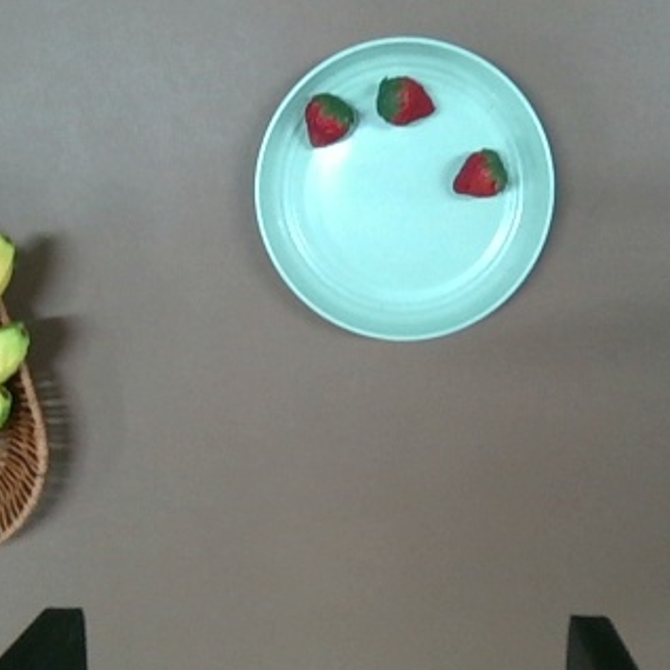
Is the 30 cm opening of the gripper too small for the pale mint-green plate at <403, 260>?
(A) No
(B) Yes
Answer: A
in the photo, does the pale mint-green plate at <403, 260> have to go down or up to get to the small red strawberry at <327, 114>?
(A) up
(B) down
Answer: A
